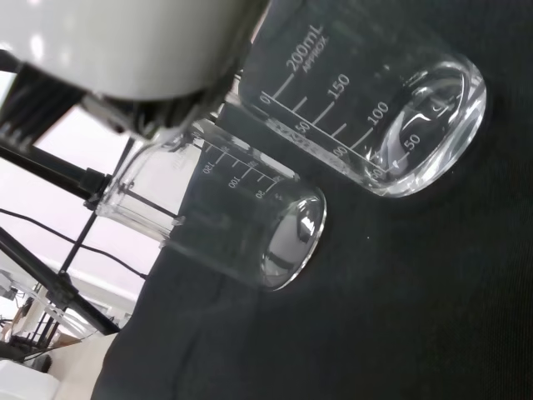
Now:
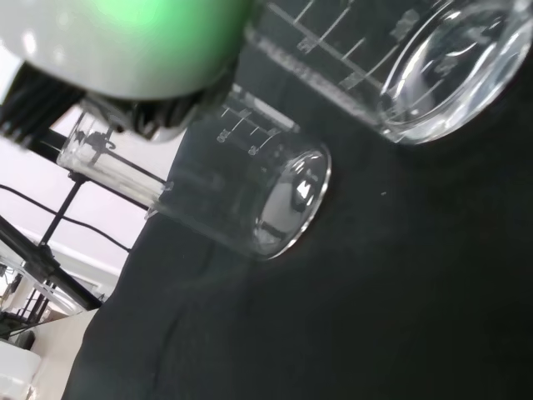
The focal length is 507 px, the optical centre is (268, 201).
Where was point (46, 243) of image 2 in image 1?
[65, 271]
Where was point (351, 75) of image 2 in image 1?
[339, 148]
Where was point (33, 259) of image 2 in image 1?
[54, 287]
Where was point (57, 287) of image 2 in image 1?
[71, 311]
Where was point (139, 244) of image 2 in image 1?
[154, 273]
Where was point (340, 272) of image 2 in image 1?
[335, 305]
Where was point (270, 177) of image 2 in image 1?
[274, 218]
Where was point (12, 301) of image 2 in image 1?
[24, 324]
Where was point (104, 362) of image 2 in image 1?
[125, 385]
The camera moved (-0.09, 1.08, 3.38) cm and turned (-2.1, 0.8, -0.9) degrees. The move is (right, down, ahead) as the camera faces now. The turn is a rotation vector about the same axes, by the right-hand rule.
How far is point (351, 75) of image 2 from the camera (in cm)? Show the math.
Same point in image 1: (339, 148)
Lens distortion: small
Corrected for the turn = (339, 148) rotated by (2.1, -0.8, 0.9) degrees = (333, 130)
Disparity in y = 130 − 75 = 55 px
Pixels from centre = 130 − 201 = -71 px
Depth = (focal length × move down − pixels from centre × move ahead) / disparity = (507 × 1.08 − (-71) × 3.38) / 55 = (547.56 − (-239.98)) / 55 = 787.54 / 55 = 14.3 cm
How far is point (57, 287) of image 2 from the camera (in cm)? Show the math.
Same point in image 1: (71, 311)
Lens distortion: small
Corrected for the turn = (71, 311) rotated by (2.1, -0.8, 0.9) degrees = (63, 289)
Disparity in x = 63 − 57 = 6 px, too small to triangulate
Depth ≈ 68.1 cm
